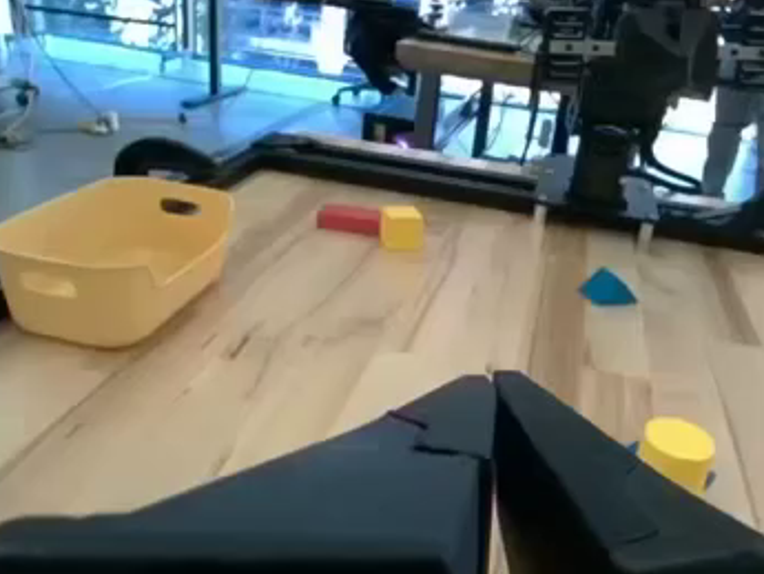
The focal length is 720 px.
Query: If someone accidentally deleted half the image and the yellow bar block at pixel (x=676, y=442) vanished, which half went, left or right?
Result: Right
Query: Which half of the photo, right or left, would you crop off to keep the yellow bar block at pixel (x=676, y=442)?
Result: Left
